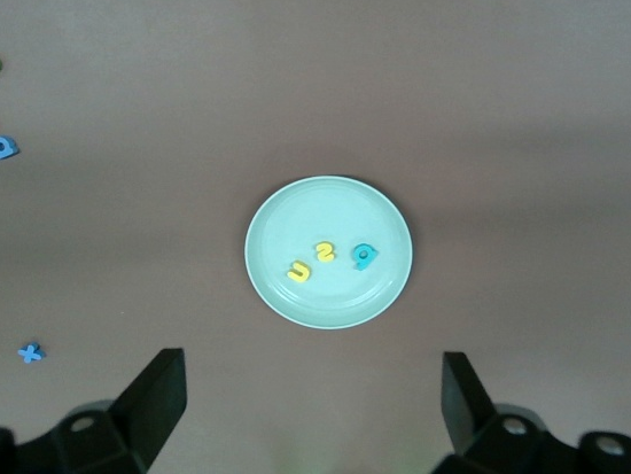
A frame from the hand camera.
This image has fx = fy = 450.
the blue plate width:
19.6 cm.
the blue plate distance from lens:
54.1 cm.
